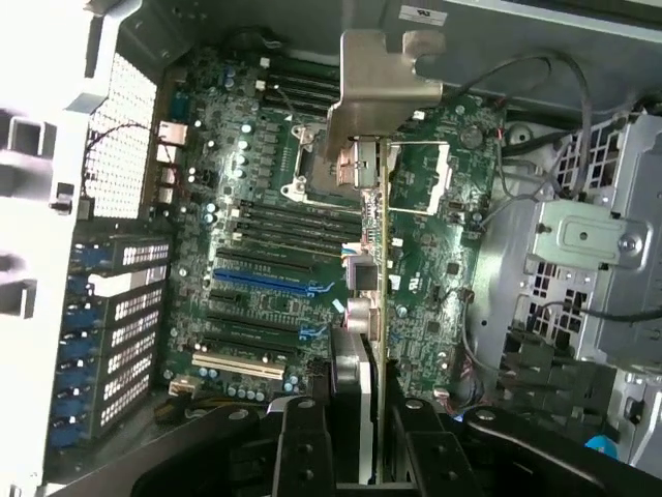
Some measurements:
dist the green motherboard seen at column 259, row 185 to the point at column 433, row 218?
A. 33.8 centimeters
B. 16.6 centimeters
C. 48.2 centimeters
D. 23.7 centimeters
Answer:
B.
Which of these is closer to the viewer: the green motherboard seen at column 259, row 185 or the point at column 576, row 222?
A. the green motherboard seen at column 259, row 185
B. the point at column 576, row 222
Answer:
B.
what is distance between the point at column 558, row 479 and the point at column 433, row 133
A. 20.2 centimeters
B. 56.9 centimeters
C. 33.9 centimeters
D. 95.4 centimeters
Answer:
C.
